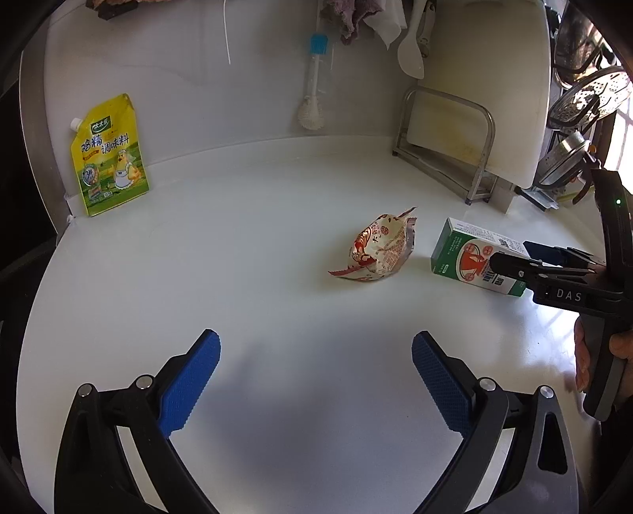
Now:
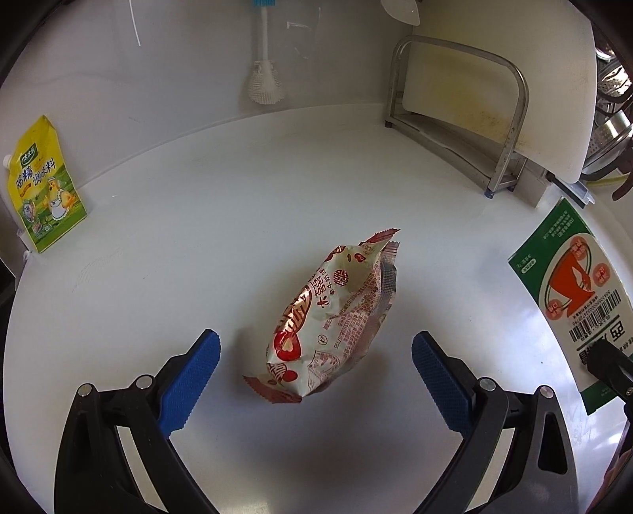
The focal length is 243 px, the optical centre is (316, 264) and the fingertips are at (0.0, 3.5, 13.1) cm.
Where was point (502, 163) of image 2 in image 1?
[476, 179]
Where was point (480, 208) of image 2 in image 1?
[462, 212]
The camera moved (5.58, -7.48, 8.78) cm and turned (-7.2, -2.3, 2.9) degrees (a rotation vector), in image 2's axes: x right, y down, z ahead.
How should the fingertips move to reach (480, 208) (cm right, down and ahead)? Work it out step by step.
Same point in image 1: (462, 212)
Lens distortion: too large to triangulate
Depth: about 21.6 cm
Right of the camera: about 17.9 cm
Down from the camera: about -6.1 cm
Offset = (right, down, depth) - fingertips = (17.9, -6.1, 21.6) - (0.0, 3.5, 13.1) = (17.9, -9.6, 8.5) cm
If I closed now, would that point be between the fingertips? no
